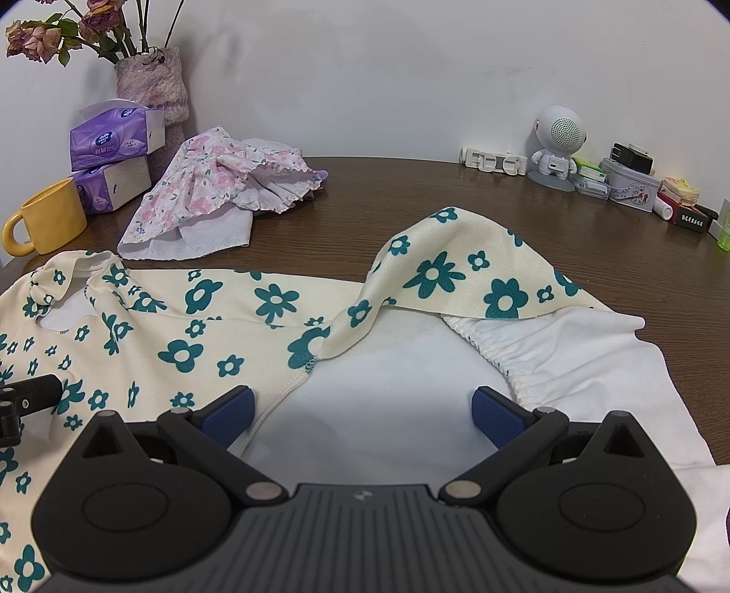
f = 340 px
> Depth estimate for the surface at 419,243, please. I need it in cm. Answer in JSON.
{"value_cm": 17.1}
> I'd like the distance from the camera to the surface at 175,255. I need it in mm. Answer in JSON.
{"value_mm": 268}
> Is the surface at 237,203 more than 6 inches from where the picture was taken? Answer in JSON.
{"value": true}
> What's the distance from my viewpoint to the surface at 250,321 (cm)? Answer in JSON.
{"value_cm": 19.6}
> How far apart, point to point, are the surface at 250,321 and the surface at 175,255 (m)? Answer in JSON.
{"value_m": 0.136}
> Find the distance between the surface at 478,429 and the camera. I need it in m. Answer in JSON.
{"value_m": 0.143}
